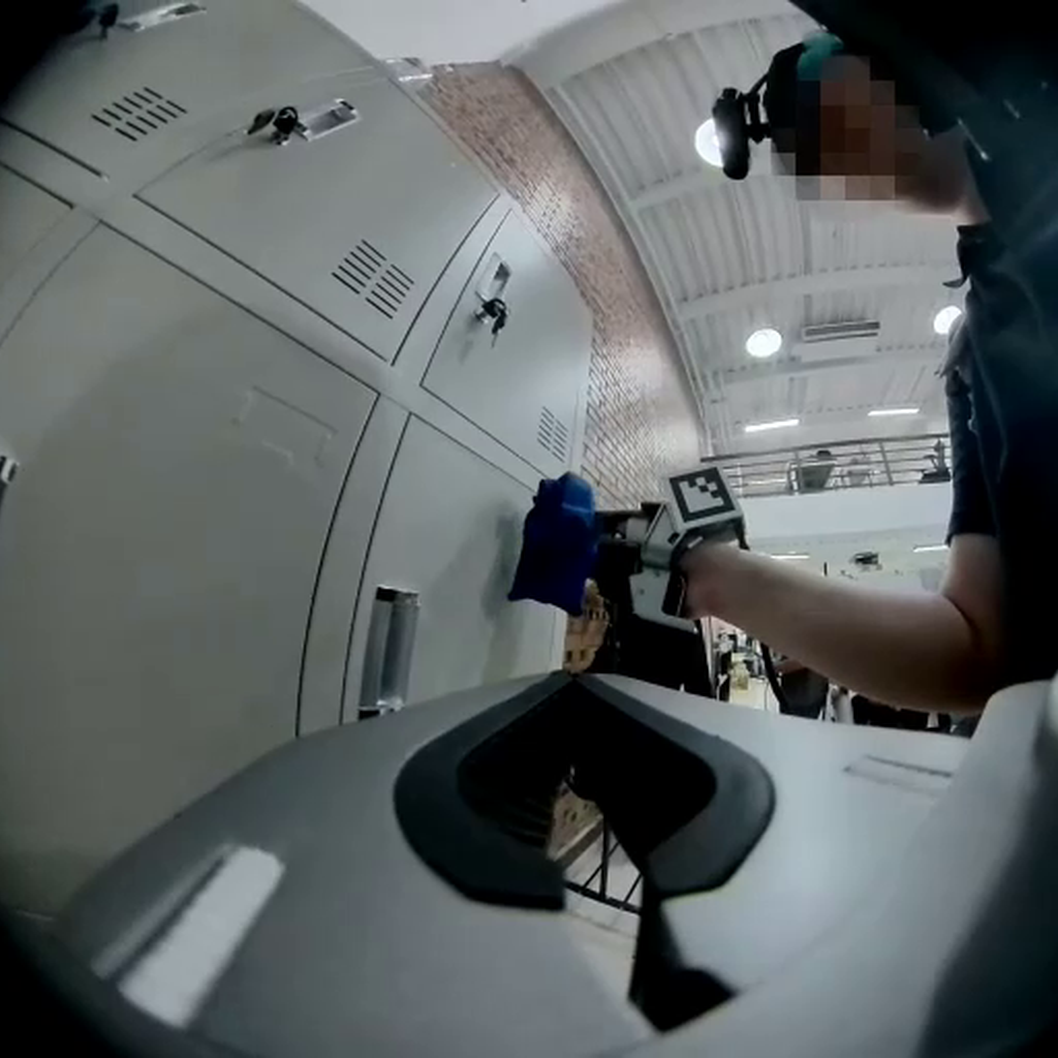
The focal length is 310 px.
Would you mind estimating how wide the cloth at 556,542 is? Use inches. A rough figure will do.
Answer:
approximately 3 inches
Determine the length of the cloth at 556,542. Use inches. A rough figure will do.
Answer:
approximately 5 inches
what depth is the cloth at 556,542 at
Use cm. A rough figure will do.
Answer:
approximately 32 centimeters
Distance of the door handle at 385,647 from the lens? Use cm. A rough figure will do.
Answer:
approximately 21 centimeters
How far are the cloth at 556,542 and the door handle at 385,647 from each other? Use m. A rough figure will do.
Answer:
approximately 0.18 meters
